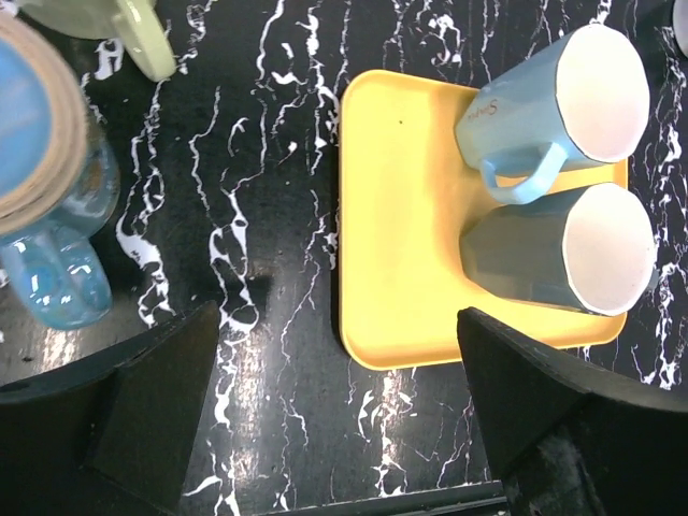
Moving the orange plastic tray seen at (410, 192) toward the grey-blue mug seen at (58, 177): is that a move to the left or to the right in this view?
left
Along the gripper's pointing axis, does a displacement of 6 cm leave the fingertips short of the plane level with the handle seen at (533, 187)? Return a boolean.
true
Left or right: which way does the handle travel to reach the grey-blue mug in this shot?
left
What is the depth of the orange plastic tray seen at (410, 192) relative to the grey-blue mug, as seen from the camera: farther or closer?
farther
